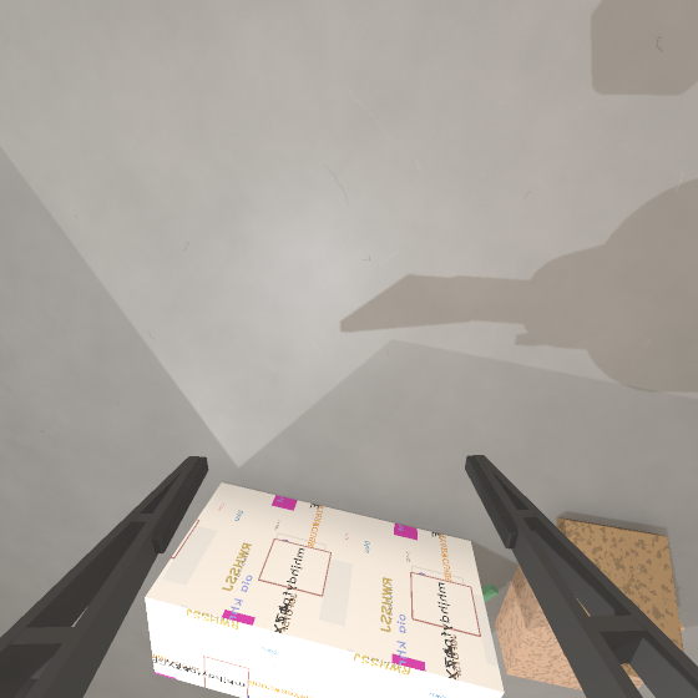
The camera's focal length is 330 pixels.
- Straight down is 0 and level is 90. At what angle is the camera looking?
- Approx. 23°
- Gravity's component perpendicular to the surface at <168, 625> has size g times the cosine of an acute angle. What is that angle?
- Approx. 0°
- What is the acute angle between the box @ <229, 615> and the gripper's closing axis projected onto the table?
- Approx. 8°
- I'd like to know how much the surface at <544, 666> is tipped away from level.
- Approx. 0°
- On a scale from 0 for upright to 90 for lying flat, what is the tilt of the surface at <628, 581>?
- Approx. 49°
